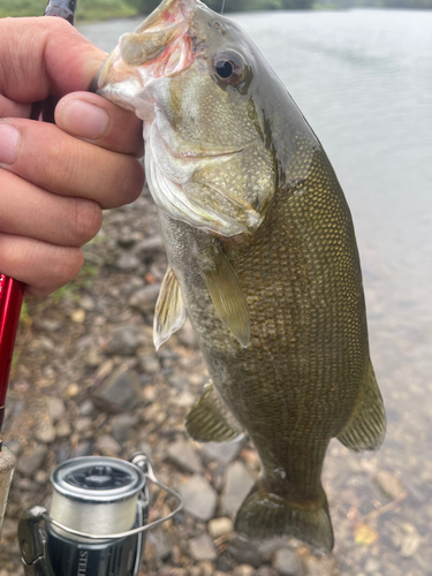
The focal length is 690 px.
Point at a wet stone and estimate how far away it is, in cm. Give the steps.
Location: (235, 487)
Edges: (229, 514), (241, 462)
Size in the image = sqrt((241 - 229)**2 + (514 - 462)**2) = 53 px
True size ~ 6.5 cm
Distance = focal length * true size / size in the image = 690 * 6.5 / 53 = 84.6 cm
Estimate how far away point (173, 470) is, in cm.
84.6
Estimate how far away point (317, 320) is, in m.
0.523
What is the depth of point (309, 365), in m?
0.540
